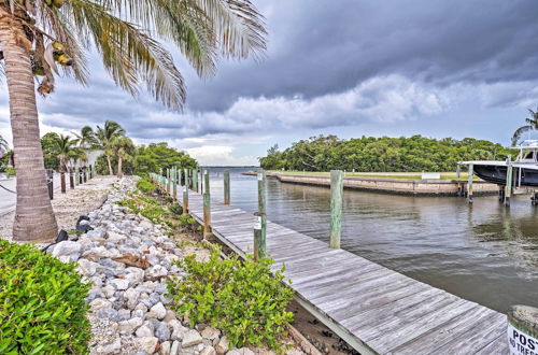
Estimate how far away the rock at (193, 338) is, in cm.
287.7
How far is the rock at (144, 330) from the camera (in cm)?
277.0
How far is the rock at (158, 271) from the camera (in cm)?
428.5
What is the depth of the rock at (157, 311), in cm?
315.8
